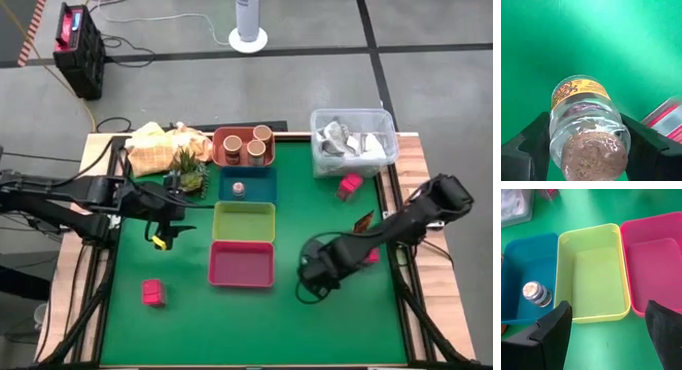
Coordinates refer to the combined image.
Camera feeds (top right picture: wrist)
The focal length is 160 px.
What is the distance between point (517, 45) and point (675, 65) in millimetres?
145

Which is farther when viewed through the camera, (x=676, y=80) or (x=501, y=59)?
(x=676, y=80)

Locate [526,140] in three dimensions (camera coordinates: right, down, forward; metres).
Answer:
(-0.027, 0.021, 0.065)

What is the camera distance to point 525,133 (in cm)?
7.1

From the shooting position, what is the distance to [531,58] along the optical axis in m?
0.14

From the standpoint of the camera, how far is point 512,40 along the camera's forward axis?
0.428 ft

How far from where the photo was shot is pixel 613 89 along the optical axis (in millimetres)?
165

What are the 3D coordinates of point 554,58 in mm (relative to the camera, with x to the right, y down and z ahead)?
(-33, -29, 143)

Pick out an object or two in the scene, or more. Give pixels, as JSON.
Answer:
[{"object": "small glass jar", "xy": [585, 123]}]

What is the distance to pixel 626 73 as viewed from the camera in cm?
16.1

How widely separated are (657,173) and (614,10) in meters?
0.12

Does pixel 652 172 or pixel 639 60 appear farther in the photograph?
pixel 639 60

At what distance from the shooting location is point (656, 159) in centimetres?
6.6

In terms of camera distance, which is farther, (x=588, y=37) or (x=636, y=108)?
(x=636, y=108)

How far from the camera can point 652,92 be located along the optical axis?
17.3 cm

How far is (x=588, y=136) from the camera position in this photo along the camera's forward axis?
0.07m

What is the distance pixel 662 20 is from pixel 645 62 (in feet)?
0.12

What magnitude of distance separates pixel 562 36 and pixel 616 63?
0.182ft
